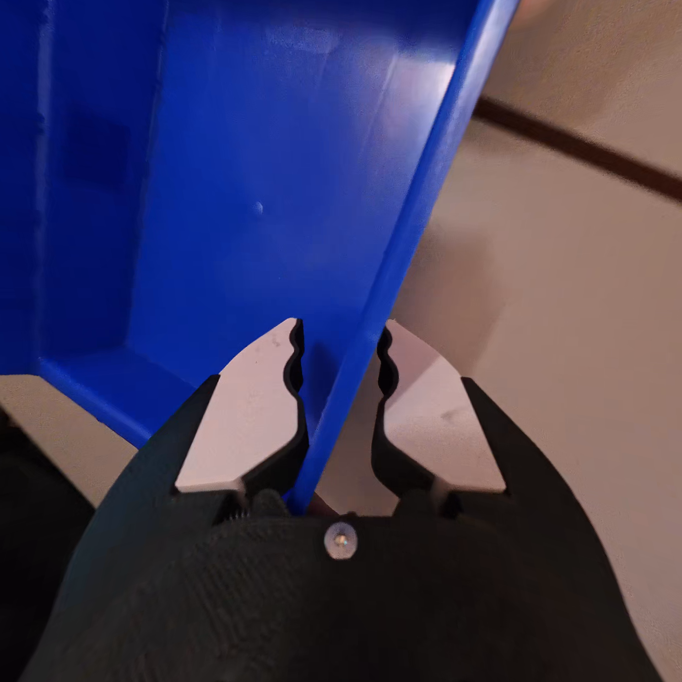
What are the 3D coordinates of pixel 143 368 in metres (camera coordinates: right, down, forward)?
(-0.136, 0.019, 0.196)

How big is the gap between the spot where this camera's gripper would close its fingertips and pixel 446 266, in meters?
0.17

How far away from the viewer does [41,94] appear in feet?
0.45

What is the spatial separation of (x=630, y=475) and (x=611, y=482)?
15mm

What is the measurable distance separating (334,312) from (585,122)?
11.67 inches

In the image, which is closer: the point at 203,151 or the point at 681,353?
the point at 203,151

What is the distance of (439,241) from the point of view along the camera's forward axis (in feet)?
0.90

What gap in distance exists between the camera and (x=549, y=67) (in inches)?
10.28

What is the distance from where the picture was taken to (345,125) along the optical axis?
0.458 ft

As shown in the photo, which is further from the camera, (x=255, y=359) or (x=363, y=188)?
(x=363, y=188)

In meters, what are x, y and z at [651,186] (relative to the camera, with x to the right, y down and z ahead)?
(0.258, -0.129, 0.238)

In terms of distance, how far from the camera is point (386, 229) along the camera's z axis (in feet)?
0.46

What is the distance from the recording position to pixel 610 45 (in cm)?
25.1

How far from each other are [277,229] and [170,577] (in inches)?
5.98

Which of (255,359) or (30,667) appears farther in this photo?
(255,359)

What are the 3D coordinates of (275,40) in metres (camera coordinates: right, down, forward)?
(-0.033, -0.151, 0.144)

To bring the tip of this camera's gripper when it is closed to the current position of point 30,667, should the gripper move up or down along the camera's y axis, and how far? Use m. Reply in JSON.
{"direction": "down", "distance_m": 0.054}

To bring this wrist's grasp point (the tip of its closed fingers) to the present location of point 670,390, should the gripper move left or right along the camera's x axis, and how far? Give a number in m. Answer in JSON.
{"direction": "right", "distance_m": 0.259}

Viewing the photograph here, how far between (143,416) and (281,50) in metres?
0.20

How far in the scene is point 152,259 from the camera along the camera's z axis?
0.19 m

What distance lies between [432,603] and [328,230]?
14.7cm

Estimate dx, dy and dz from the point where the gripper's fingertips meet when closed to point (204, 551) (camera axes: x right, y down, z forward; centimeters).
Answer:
(-2.3, 4.4, -9.6)

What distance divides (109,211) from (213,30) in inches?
4.58

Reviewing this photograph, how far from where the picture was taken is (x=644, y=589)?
22.4 cm

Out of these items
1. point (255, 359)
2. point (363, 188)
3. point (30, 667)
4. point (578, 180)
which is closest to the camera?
point (30, 667)

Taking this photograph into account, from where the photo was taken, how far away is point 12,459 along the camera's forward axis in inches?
15.57

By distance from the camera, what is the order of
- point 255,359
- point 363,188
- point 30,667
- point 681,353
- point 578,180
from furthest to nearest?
1. point 578,180
2. point 681,353
3. point 363,188
4. point 255,359
5. point 30,667
